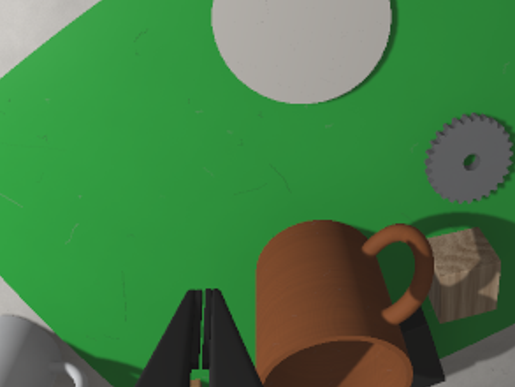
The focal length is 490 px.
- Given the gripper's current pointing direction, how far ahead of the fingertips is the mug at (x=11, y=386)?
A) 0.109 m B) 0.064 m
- B) 0.064 m
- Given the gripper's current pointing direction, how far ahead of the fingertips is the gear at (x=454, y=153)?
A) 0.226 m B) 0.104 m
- B) 0.104 m
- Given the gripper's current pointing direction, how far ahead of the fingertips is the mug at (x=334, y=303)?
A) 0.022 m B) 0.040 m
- B) 0.040 m
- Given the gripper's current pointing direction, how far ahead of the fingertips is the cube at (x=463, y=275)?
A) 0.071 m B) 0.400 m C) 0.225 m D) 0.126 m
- A) 0.071 m
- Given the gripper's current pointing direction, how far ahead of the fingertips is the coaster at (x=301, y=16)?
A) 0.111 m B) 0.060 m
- A) 0.111 m
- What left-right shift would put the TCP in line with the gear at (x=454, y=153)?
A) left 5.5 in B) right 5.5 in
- B) right 5.5 in
